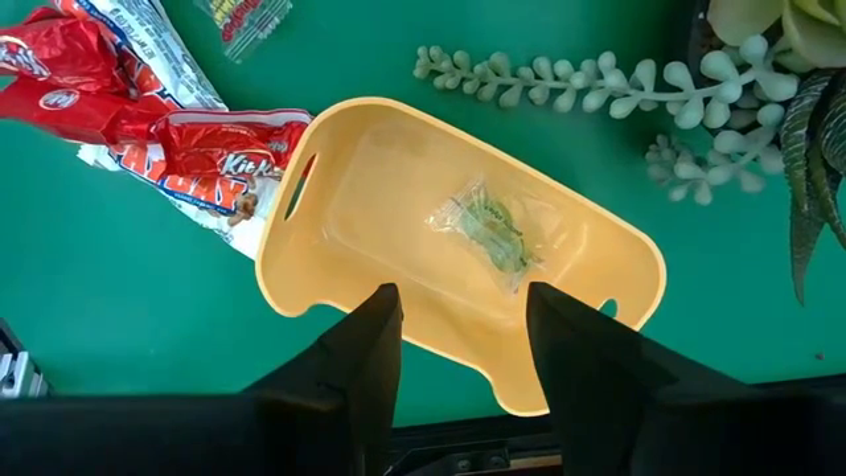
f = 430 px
If the gripper closed right now aiming at the red KitKat wrapper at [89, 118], on which side of the red KitKat wrapper, from the camera's view, would the gripper close, left or right?
Right.
Which answer, left or right, is the true side of the gripper where the red KitKat wrapper sits in the camera view?
Left.
